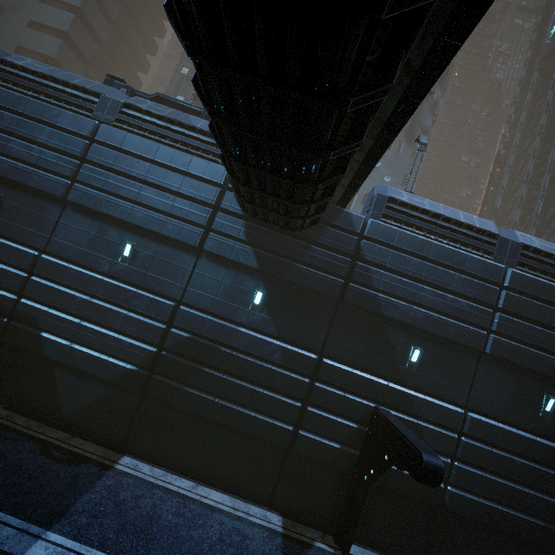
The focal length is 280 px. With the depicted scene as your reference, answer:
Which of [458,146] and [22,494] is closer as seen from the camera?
[22,494]

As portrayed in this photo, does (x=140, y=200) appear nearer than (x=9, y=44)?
Yes

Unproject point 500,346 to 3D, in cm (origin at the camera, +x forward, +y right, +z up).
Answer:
(1091, 878, -271)

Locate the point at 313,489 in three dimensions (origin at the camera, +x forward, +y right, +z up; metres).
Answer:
(10.52, 1.36, -8.03)

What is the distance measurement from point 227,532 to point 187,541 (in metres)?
1.36

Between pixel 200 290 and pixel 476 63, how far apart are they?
246 feet

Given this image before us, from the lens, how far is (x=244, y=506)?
10094 millimetres

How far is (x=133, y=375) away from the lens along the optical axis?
10.7 metres

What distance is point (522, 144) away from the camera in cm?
3712

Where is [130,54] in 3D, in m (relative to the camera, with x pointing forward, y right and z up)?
(37.34, -19.78, 30.05)

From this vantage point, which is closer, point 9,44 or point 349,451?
point 349,451

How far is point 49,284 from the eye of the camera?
11.0 m

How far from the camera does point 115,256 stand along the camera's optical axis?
447 inches

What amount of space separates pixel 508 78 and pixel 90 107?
249 feet

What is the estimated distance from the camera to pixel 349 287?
11102 mm

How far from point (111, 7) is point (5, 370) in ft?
134

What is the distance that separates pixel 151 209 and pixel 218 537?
1174cm

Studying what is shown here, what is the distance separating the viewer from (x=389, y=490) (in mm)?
10539

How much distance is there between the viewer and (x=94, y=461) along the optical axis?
9625 millimetres

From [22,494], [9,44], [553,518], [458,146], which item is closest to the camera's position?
[22,494]

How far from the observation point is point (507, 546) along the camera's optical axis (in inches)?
408

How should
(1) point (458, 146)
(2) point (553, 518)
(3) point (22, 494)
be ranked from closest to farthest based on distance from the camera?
(3) point (22, 494) < (2) point (553, 518) < (1) point (458, 146)

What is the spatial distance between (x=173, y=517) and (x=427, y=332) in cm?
1086
